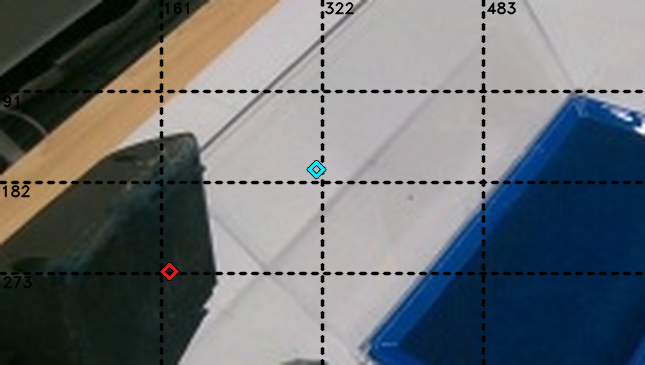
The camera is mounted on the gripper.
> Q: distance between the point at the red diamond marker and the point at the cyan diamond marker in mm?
roughly 136 millimeters
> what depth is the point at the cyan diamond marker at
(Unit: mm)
roughly 227 millimeters
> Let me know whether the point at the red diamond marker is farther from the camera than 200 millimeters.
no
